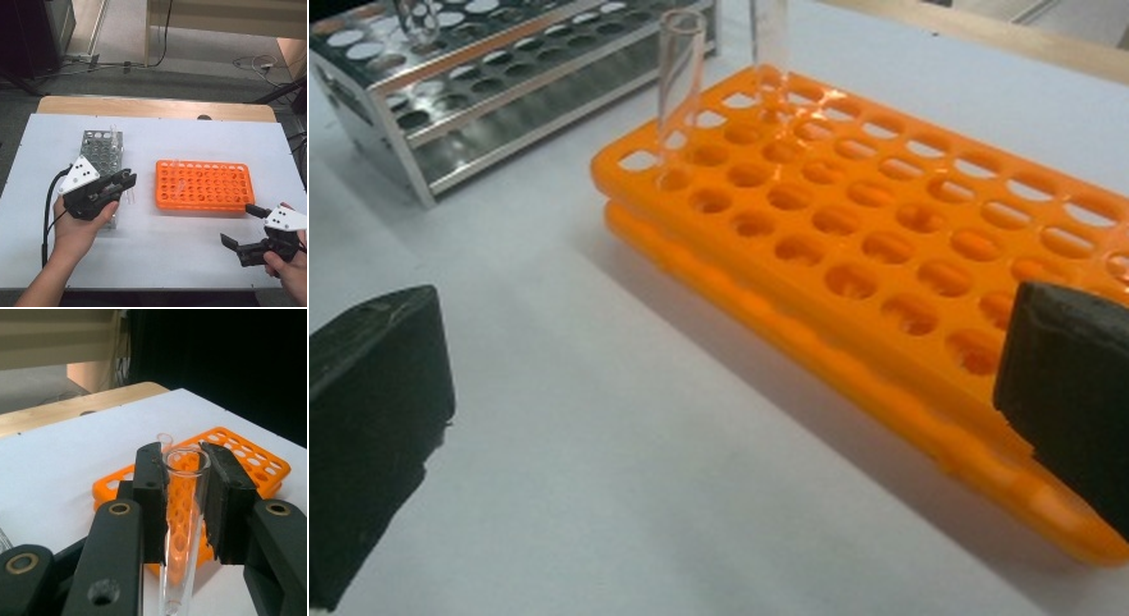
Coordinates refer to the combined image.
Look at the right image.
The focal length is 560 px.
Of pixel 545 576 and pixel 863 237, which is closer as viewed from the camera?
pixel 545 576

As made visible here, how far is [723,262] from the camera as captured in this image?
212 mm

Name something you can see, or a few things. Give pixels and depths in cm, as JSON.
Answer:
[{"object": "orange rack", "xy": [910, 258], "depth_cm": 20.4}]

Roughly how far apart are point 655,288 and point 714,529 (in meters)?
0.115

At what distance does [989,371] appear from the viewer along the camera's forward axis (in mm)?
175

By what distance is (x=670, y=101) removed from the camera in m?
0.199

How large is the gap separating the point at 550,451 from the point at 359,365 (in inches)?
6.02

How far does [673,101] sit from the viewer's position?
0.652ft

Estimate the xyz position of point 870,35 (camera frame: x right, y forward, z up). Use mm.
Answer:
(116, 433, 209)

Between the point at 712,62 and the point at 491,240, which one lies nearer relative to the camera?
the point at 491,240

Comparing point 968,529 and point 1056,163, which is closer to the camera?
point 968,529

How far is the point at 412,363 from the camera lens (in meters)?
0.072

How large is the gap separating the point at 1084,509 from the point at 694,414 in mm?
126

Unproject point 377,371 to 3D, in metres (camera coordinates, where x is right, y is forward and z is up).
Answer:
(-0.042, 0.065, -0.008)

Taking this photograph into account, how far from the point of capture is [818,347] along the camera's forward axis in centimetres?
20.3

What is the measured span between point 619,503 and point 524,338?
0.090m

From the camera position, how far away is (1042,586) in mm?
177

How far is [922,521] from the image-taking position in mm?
190
